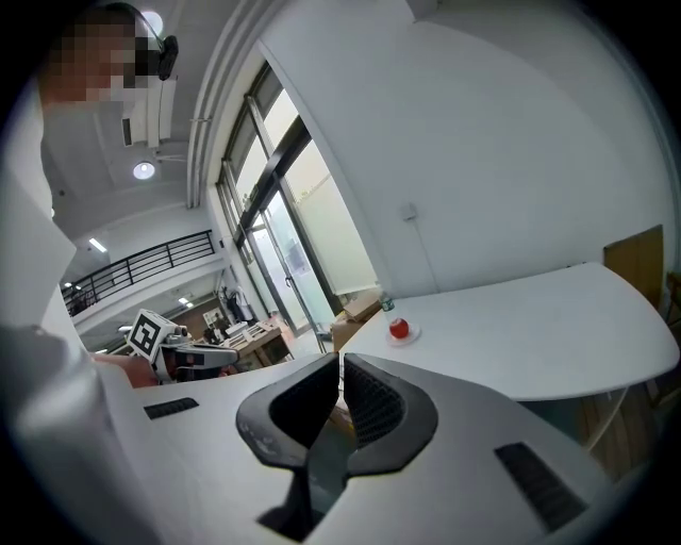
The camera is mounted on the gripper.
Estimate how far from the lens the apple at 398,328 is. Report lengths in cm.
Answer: Looks like 58.6 cm.
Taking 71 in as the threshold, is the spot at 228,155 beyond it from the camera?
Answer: Yes.
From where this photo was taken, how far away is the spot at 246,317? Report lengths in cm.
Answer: Estimated at 314.1 cm.
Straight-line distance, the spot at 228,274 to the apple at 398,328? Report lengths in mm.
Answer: roughly 4362 mm
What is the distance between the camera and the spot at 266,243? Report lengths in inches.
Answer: Estimated at 97.4 in.
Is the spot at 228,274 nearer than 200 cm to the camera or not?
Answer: No.
